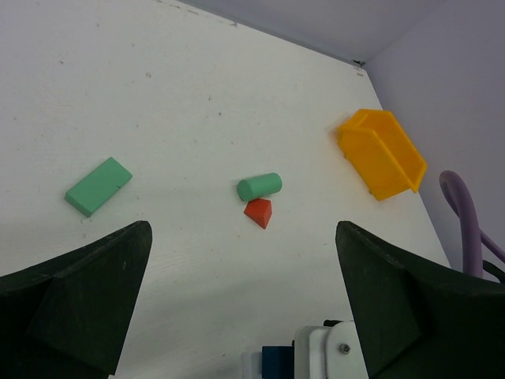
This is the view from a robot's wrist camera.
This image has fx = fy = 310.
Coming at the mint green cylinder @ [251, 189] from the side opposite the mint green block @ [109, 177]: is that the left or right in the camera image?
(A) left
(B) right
B
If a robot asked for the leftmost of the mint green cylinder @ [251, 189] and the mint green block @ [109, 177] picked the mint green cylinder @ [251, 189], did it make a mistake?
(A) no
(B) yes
B
